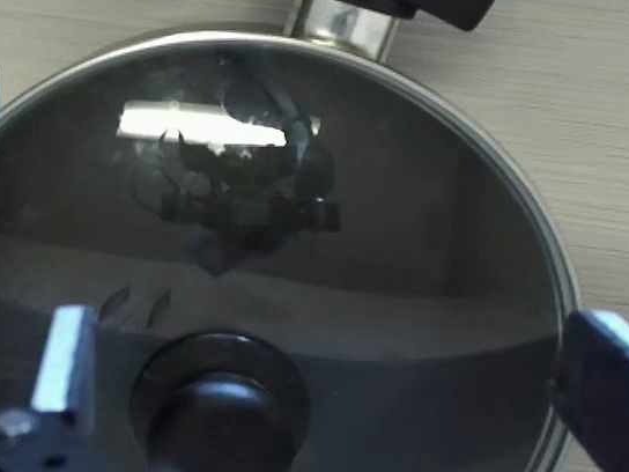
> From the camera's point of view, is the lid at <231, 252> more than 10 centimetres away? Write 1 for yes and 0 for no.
1
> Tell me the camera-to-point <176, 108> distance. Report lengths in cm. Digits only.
29.5
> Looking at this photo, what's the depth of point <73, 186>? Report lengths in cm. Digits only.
30.8
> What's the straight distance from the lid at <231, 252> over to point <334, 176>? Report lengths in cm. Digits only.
4.8
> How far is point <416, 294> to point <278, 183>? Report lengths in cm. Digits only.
6.4
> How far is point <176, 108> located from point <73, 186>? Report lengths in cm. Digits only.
5.1
